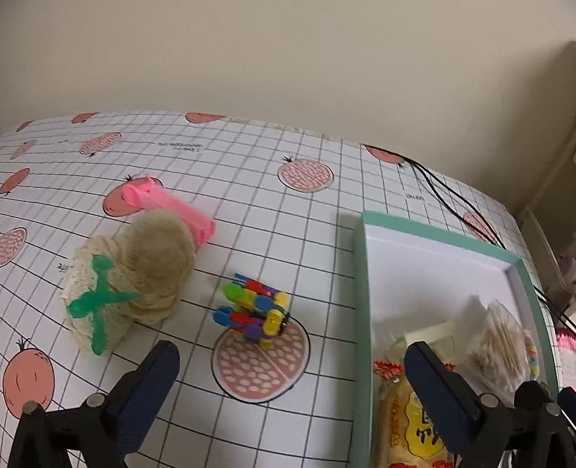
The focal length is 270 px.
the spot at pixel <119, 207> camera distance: 240 mm.
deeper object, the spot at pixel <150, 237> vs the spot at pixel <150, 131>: The spot at pixel <150, 131>.
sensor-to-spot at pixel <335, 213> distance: 279 mm.
